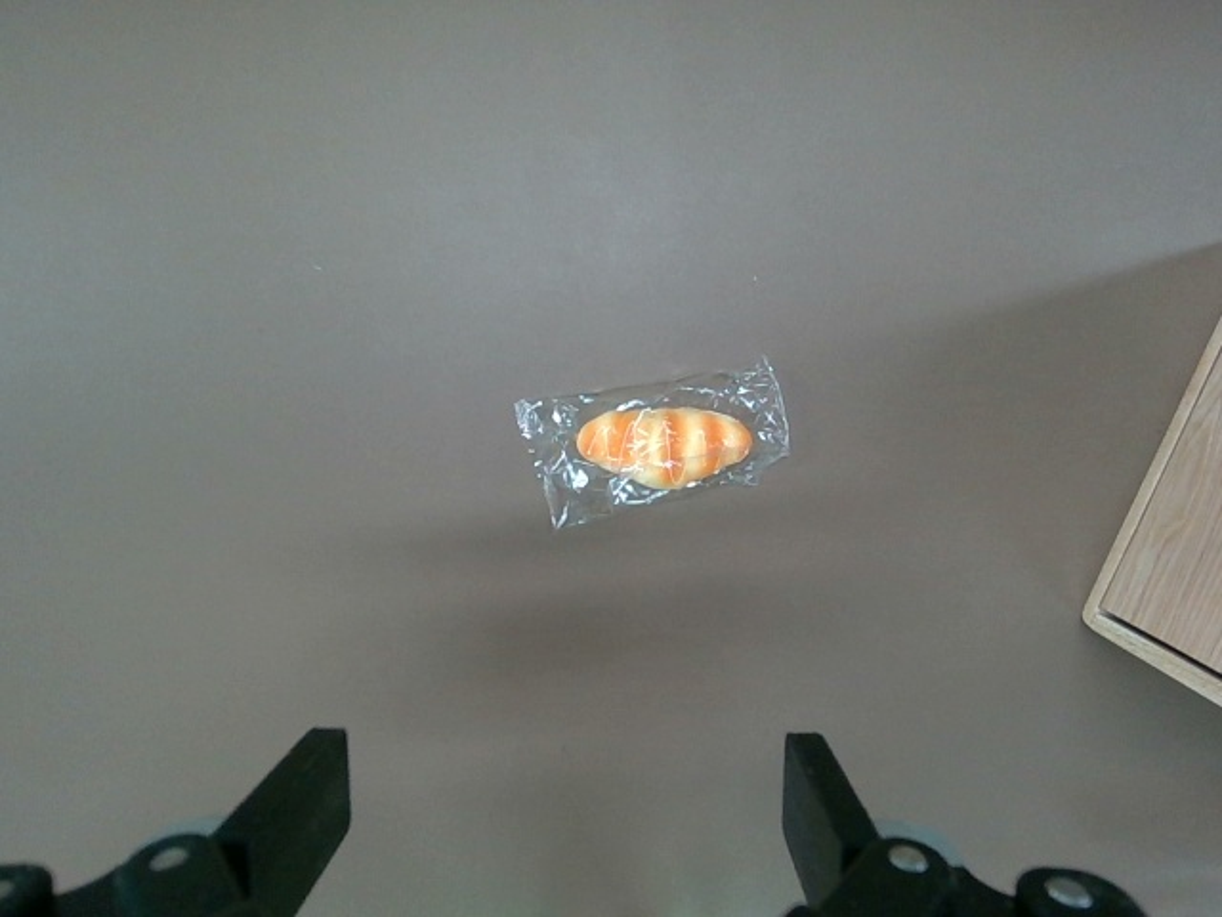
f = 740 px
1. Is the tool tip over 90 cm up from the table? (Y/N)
N
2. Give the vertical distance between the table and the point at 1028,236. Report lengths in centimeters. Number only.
0.0
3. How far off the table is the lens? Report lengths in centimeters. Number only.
57.3
